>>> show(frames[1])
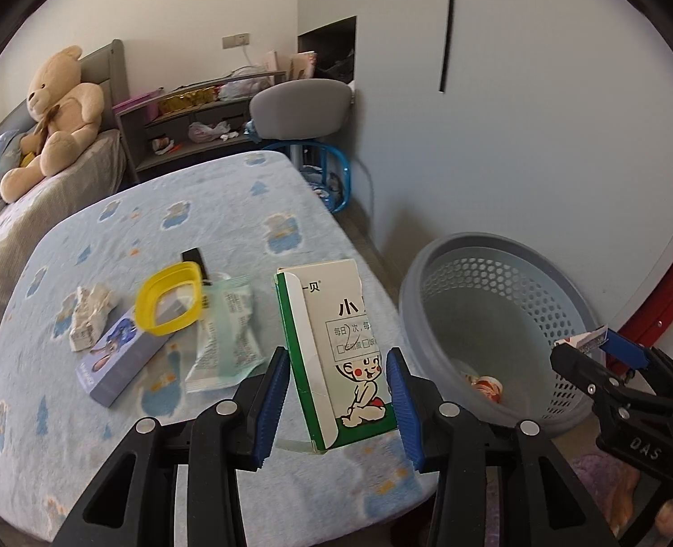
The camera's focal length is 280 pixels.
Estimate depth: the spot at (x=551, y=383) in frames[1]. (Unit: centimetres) around 26.6 cm
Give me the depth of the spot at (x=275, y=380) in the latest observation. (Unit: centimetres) around 9.0 cm
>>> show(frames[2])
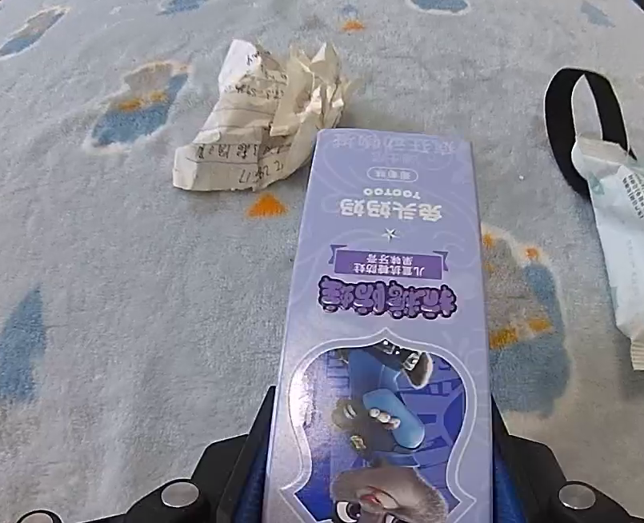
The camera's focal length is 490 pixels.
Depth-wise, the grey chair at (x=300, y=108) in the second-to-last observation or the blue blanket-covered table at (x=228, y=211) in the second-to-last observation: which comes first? the blue blanket-covered table
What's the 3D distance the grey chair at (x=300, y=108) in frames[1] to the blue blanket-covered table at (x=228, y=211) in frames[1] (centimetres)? around 61.2 cm
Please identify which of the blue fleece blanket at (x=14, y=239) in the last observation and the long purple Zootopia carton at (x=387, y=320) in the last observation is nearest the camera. the long purple Zootopia carton
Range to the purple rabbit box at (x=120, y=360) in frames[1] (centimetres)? around 18.2 cm
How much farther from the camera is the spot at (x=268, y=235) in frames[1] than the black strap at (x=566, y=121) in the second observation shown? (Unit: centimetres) 13.1 cm
